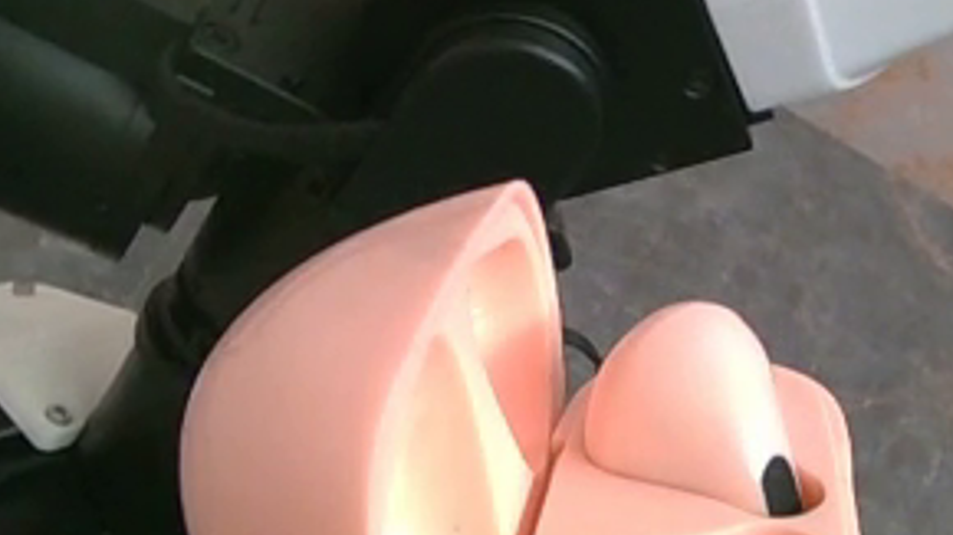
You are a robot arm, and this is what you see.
To push the lid at pixel (366, 434) toward the salmon-pink earbud at pixel (681, 415), which side of the lid at pixel (366, 434) does my hand go on, right or left, from the camera's view? -> left
Would a gripper entering from the left border of the photo reach the salmon-pink earbud at pixel (681, 415) sooner than one entering from the right border? -> no
